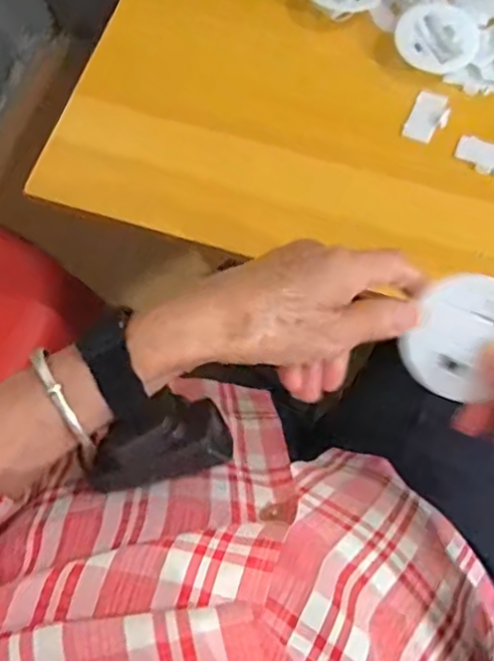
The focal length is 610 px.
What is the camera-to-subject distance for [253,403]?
16.53 inches

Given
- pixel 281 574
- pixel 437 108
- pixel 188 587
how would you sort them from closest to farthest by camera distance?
pixel 188 587
pixel 281 574
pixel 437 108

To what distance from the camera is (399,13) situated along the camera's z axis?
52.4cm

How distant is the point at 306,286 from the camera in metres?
0.291

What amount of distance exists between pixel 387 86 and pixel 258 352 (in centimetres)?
33.4

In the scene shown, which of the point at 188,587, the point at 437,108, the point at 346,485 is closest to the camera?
the point at 188,587

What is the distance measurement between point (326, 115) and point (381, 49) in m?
0.079

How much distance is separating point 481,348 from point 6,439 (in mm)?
245

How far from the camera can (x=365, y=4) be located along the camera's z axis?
0.533 m

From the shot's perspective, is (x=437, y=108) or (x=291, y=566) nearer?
(x=291, y=566)

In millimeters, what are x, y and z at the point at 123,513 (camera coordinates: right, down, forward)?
(-62, 91, 303)

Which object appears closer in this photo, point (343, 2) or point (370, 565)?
point (370, 565)

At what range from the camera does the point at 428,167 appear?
488 millimetres

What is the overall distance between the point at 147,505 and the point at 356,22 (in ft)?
1.458

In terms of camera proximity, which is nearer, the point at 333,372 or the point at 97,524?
the point at 97,524

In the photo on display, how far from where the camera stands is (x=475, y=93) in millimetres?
504

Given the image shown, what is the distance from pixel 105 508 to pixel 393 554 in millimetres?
149

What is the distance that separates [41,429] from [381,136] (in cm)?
36.1

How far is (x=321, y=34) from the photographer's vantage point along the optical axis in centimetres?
53.5

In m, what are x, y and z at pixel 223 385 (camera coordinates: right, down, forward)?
(-0.017, 0.039, 0.434)

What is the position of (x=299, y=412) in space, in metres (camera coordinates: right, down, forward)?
(0.042, 0.066, 0.491)

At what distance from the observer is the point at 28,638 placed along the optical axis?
0.211m

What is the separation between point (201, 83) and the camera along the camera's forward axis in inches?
20.32
